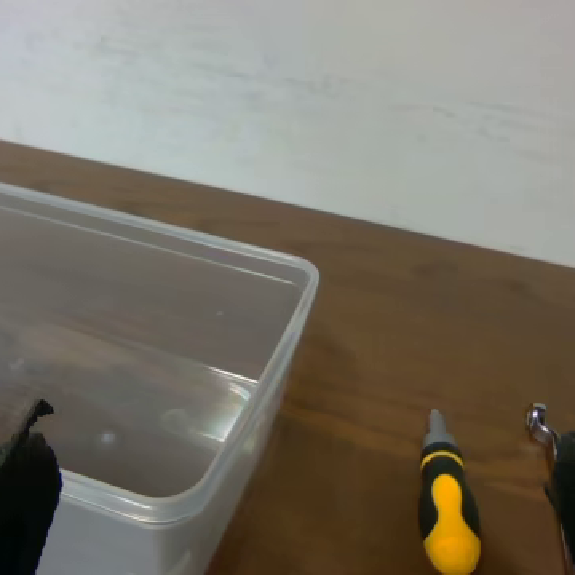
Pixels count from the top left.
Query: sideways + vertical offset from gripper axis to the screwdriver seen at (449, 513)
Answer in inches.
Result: Move the gripper 2.9 inches to the right and 5.4 inches down.
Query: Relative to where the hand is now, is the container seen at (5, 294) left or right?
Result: The container seen at (5, 294)? left.
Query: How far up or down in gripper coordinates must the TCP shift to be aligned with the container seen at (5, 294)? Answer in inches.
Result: For the arm to point straight at the container seen at (5, 294), its up/down shift in the tool frame is 3.7 inches down.
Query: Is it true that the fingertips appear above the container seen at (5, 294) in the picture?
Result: No.
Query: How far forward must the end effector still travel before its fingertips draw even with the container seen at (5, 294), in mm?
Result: 270 millimeters or so.
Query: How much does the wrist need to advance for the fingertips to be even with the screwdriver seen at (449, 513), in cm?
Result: Approximately 11.4 centimeters.
